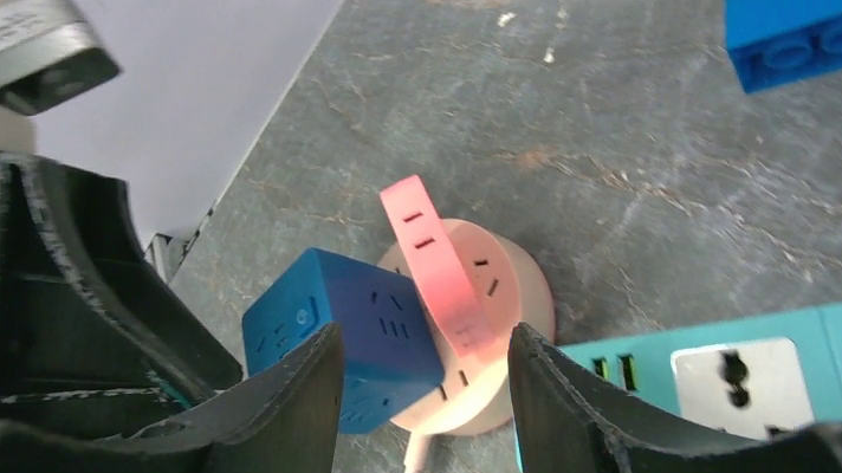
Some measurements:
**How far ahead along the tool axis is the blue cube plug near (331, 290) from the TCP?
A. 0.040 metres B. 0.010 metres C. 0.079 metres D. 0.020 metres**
A

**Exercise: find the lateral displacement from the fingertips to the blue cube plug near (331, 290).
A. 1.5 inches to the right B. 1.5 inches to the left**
B

